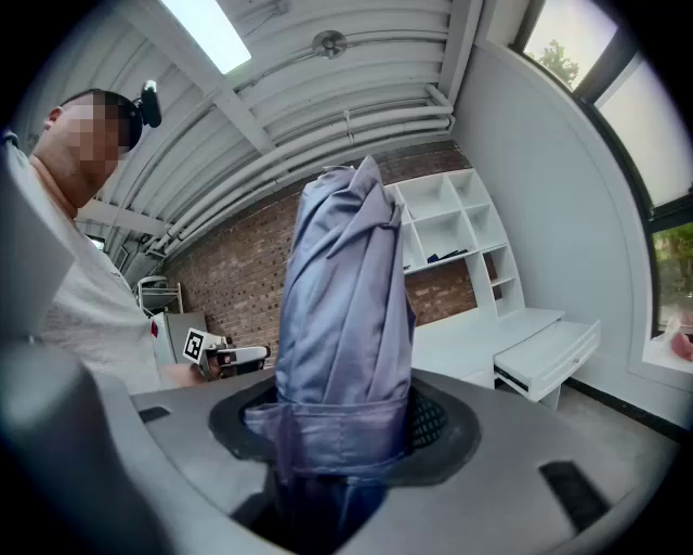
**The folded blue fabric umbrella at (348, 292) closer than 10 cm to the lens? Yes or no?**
yes

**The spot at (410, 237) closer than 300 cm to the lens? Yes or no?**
yes

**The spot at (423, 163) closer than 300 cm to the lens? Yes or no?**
yes

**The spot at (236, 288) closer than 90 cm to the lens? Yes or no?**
no

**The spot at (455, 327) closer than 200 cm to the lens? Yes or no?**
yes

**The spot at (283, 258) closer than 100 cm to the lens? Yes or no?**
no

